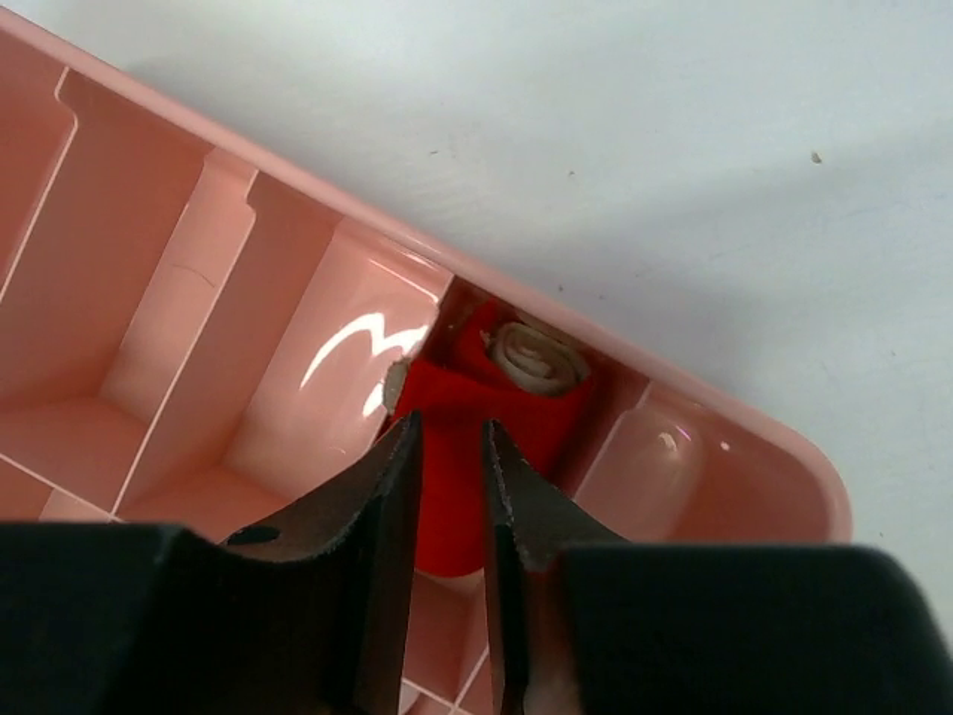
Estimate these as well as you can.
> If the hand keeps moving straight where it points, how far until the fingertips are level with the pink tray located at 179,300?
8.8 centimetres.
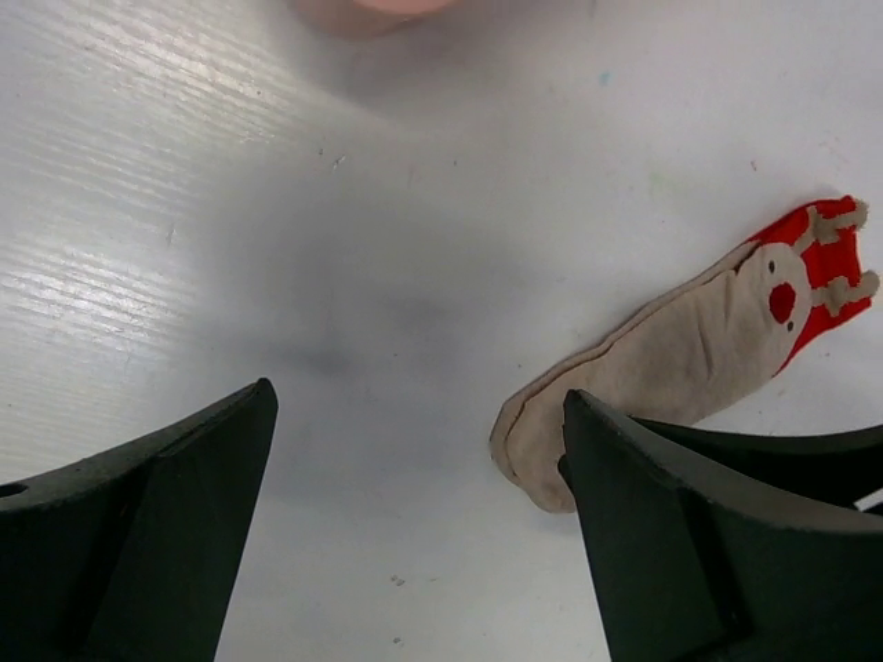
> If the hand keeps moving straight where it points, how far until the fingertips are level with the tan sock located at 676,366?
10.0 centimetres.
